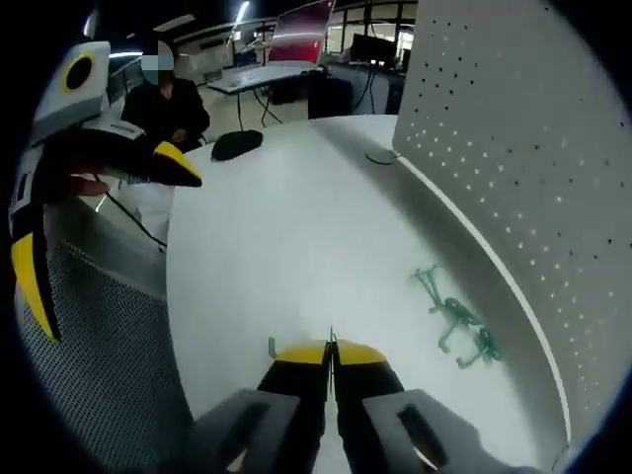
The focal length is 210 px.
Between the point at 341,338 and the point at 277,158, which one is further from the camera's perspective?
the point at 277,158

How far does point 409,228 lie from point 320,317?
0.488ft

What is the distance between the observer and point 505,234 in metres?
0.19

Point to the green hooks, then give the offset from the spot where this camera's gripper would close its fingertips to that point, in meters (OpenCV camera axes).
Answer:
[456, 321], offset (0.117, 0.024, 0.043)

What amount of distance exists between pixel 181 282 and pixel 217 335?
75mm

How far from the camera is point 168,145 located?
111 millimetres

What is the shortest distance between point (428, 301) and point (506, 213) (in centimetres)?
14.7

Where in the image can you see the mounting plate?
[533, 148]

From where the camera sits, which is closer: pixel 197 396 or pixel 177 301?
pixel 197 396

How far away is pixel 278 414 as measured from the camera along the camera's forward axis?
1.76 inches

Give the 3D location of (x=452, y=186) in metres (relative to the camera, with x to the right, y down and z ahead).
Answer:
(0.175, -0.080, 0.250)

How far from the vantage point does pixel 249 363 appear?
14.3 centimetres

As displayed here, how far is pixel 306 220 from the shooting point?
0.24 metres

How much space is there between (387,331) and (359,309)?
3.2 cm

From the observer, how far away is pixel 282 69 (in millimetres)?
448

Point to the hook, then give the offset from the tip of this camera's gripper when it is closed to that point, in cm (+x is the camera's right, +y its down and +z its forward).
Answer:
(272,346), offset (-5.8, 3.0, 2.6)

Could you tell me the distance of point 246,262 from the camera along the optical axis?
201 mm

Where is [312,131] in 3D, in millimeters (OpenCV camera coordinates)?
(-33, -230, 390)

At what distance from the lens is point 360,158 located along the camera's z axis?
33.0cm

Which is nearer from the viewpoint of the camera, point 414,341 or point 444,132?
point 414,341
